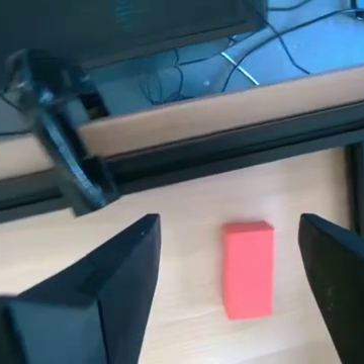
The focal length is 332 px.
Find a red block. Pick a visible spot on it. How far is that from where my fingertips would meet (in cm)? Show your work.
Where the fingertips would meet: pixel (224, 238), depth ≈ 10.9 cm
Red block: pixel (246, 269), depth ≈ 19.4 cm
Forward = object depth - fingertip depth = 19.4 - 10.9 = 8.5 cm
Right of the fingertips ≈ 2.1 cm
Down from the fingertips ≈ 3.3 cm
Total distance = √(forward² + right² + down²) = √(8.5² + 2.1² + 3.3²) = 9.4 cm
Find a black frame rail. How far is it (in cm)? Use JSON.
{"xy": [205, 152], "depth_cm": 16.9}
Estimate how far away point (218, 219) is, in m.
0.20
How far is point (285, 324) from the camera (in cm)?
22.3
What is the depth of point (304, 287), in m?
0.22
